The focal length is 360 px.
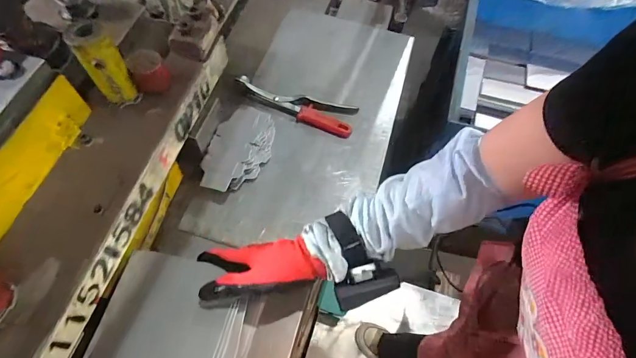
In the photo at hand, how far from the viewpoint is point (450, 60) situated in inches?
62.80

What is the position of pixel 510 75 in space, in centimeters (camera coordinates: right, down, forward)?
(81.4, -44.0, 153.8)

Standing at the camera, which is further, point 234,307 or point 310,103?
point 310,103

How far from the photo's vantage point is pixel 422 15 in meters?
1.461

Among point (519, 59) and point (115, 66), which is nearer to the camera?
point (115, 66)

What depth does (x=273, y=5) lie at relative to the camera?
2.476 ft

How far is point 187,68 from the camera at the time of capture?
482 millimetres

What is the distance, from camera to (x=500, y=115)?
4.760 feet

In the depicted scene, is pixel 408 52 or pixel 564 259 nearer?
pixel 564 259

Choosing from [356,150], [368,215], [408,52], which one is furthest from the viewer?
[408,52]

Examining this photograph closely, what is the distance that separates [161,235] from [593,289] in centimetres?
47.5

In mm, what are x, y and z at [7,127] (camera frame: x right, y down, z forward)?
(-301, -50, 351)

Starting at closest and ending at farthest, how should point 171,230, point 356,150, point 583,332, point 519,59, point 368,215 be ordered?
point 583,332 → point 368,215 → point 171,230 → point 356,150 → point 519,59

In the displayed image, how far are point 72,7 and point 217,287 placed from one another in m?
0.422

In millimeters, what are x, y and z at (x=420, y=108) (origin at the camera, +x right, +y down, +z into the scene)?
(493, -340, 1755)

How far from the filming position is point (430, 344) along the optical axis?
76.3cm

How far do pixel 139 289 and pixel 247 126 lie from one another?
0.270m

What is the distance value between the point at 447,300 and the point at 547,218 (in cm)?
115.2

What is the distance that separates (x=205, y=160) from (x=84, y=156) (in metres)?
0.153

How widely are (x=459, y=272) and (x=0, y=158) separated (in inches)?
54.65

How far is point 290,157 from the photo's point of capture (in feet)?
1.931

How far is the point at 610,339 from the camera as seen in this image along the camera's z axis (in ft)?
0.715

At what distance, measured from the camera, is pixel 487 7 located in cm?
149.1
